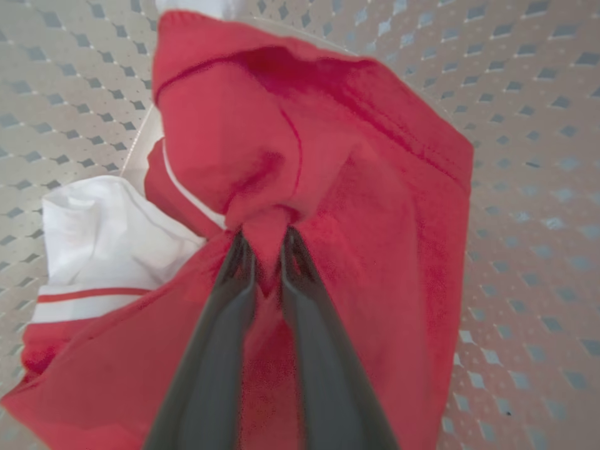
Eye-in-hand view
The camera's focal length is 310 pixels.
**How much distance separates the camera from point (389, 18)?**
Approximately 12.8cm.

**what's the real distance point (599, 257) to point (567, 81)**
Straight line: 6.0cm.

**Check whether the distance from the camera to point (599, 257) is below 20cm.**
yes

**I need the actual distance from point (528, 315) to point (589, 219), not the on-screen one.**
Around 4.0cm, point to point.

**I want to know how far point (589, 219) is from the camera.**
Approximately 10.6cm.

**How far does point (590, 243) lie from the point of view of this shot?**
Its depth is about 10.5cm.

**Please tell me the depth of point (86, 98) as seen from the camera.**
I'd say 13.3cm.

**Less than 25cm between the lens and point (567, 81)?**
yes

